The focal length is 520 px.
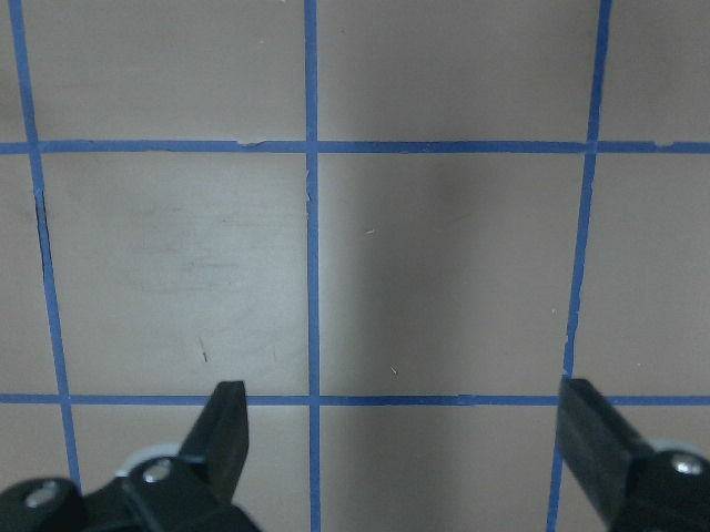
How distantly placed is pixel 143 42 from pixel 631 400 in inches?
21.38

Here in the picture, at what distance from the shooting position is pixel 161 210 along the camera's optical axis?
17.95 inches

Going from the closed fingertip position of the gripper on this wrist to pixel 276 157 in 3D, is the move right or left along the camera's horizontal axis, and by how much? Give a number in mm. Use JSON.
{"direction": "left", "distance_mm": 86}

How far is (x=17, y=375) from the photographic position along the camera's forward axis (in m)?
0.49

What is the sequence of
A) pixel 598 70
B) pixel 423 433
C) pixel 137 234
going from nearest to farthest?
pixel 598 70
pixel 137 234
pixel 423 433

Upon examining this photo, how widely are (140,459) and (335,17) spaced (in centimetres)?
44.9

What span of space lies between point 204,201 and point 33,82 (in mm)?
169

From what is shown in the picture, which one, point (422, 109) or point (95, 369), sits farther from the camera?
point (95, 369)

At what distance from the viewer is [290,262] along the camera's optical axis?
0.47m

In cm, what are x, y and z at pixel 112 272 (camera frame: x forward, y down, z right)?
(46.8, 0.7, -22.7)

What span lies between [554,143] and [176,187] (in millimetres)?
327

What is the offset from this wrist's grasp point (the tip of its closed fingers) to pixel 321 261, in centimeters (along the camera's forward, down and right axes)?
(30.7, -4.2, -5.0)

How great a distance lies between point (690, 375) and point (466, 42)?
372 millimetres

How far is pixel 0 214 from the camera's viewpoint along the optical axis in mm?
456

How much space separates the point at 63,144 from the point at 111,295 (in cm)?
13.7

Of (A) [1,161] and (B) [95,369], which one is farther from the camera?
(B) [95,369]

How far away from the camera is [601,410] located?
0.399ft

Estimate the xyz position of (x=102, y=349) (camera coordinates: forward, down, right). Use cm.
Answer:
(48.5, 8.0, -24.5)

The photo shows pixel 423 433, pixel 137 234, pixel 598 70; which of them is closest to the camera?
pixel 598 70

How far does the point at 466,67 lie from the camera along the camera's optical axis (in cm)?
43.0

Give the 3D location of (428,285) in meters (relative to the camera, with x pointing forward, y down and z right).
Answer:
(0.472, 0.019, 0.059)

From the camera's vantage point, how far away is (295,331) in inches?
18.94

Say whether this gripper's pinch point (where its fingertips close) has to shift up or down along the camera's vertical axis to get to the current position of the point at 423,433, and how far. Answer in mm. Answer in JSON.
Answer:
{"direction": "down", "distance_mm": 127}

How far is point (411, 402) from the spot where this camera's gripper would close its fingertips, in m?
0.35

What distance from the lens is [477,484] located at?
51.8 cm

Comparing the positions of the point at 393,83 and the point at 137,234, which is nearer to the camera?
the point at 393,83

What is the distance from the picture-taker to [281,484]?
517mm
